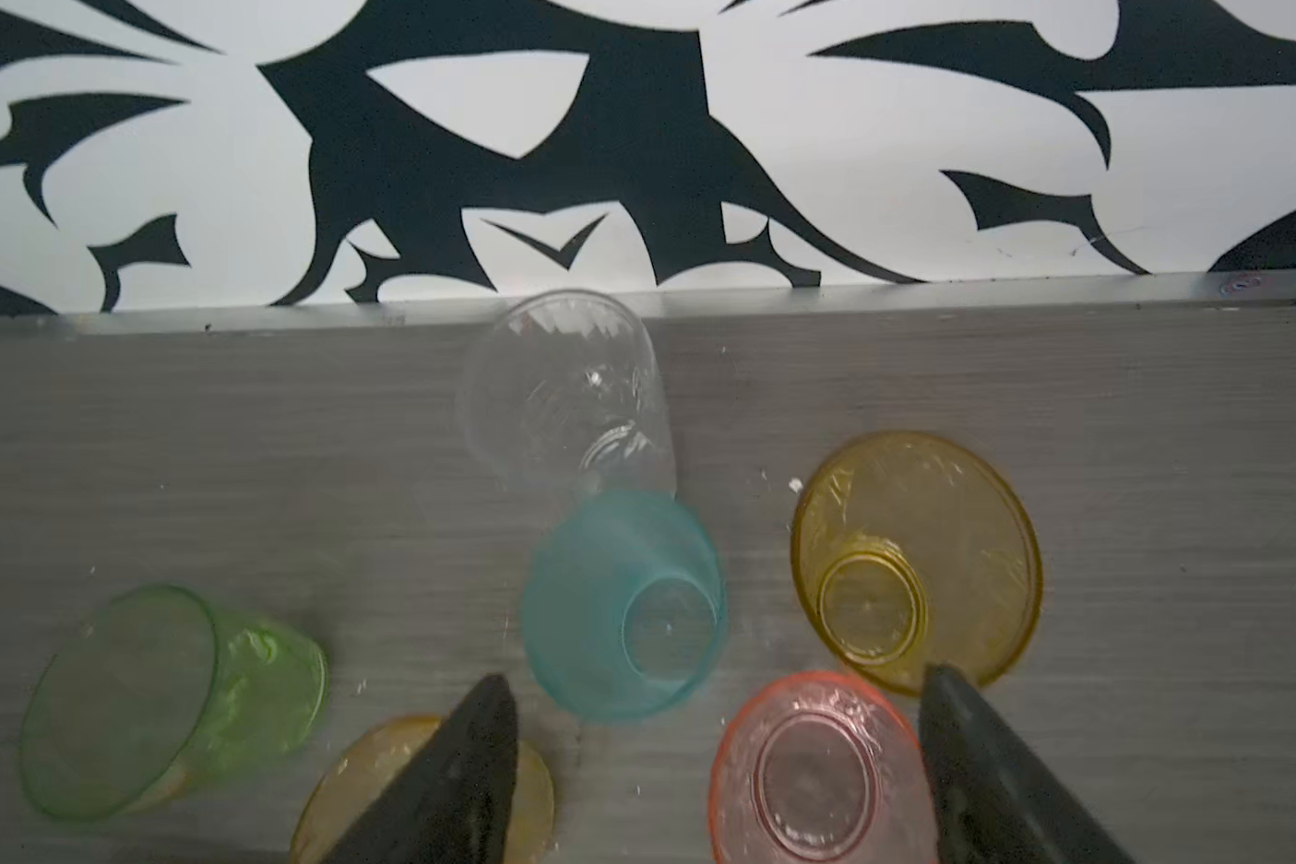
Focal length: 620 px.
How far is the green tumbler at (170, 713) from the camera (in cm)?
26.5
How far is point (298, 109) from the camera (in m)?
0.34
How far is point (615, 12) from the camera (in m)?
0.29
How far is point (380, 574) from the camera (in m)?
0.37
